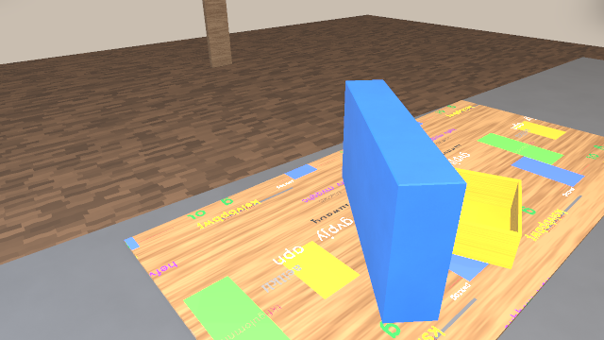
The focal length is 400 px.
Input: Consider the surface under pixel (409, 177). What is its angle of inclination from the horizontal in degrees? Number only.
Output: 0
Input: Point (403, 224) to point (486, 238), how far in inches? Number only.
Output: 4.9
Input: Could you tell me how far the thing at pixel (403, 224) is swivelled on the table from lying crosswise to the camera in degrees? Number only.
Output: 87
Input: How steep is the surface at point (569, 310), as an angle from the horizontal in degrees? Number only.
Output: 0
